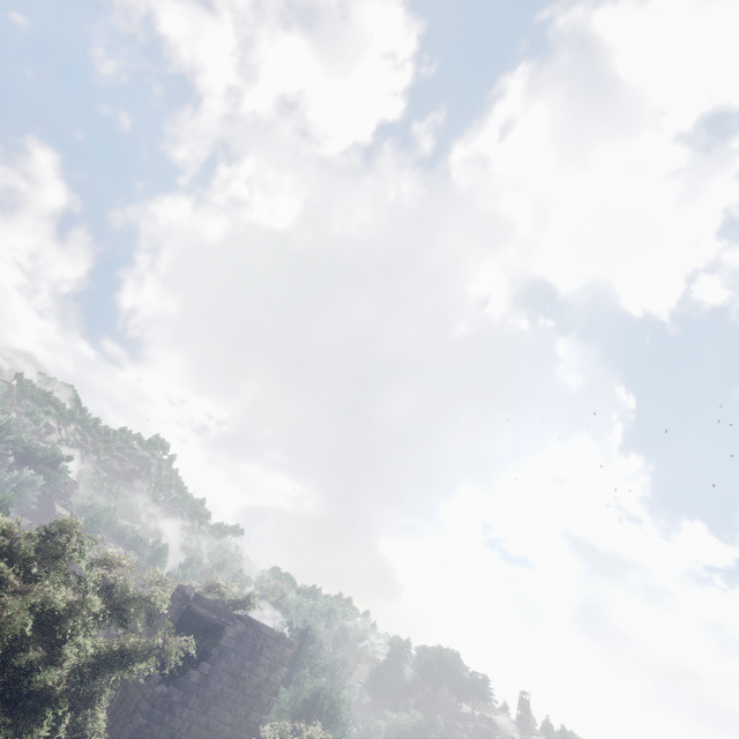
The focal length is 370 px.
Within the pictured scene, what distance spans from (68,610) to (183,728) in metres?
12.3

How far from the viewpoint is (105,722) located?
12383mm

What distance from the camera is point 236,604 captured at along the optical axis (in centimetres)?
2644

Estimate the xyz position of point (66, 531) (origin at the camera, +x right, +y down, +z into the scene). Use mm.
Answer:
(-9869, 5282, 12031)

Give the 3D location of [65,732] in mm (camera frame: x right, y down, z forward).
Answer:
(-8839, 10550, 10734)

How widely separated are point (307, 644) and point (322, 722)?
1462 centimetres

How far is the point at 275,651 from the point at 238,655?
7.03ft

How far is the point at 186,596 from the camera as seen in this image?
21500mm

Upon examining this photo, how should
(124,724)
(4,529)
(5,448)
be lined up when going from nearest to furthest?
1. (4,529)
2. (124,724)
3. (5,448)

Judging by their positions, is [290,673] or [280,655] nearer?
[280,655]

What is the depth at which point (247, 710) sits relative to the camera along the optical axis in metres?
18.7

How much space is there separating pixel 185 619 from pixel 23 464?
240 feet

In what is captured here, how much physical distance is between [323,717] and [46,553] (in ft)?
96.1

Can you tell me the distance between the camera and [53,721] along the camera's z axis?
35.2 ft

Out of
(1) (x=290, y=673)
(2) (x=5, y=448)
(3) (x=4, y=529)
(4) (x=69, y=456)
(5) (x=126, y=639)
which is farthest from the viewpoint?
(4) (x=69, y=456)

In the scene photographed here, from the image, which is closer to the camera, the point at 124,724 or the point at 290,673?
the point at 124,724

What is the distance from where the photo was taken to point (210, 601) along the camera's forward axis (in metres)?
23.8

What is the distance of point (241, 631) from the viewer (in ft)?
64.2

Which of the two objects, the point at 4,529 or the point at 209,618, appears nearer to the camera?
the point at 4,529

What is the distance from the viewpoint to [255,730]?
61.3 feet

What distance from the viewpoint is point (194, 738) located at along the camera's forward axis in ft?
55.9

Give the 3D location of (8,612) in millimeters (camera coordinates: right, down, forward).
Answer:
(-7248, 4882, 7422)

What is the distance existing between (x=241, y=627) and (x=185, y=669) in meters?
5.62
